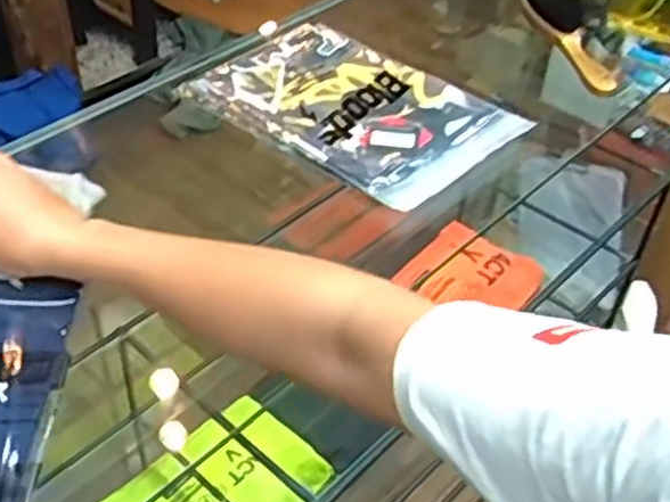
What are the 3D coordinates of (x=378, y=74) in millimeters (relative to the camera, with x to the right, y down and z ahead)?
(46, -191, 869)

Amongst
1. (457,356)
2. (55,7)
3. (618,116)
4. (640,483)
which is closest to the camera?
(640,483)

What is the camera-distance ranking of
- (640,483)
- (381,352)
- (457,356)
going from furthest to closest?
(381,352), (457,356), (640,483)

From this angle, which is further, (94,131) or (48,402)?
(94,131)

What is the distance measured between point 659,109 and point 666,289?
1.380ft

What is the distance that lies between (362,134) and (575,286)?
106.3 centimetres

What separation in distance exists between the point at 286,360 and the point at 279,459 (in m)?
0.714

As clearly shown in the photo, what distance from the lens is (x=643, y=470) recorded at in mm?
302

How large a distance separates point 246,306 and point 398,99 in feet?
1.373

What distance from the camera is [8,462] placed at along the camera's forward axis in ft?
1.591

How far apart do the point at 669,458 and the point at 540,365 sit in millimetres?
81

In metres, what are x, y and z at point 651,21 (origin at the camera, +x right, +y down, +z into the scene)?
(0.365, -0.268, 0.970)

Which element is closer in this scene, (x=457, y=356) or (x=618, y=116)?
(x=457, y=356)

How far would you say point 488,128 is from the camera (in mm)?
804

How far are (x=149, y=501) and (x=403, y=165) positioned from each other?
2.093ft

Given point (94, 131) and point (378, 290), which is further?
point (94, 131)

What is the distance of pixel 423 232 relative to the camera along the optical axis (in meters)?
1.635

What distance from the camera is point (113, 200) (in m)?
2.753

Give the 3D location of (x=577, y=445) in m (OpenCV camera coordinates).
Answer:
(0.096, 0.078, 0.328)

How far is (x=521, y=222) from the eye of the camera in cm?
174.6

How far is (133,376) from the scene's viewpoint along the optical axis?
1058 millimetres

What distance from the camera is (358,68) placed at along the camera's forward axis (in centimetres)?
86.9

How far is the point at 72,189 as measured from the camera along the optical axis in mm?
665
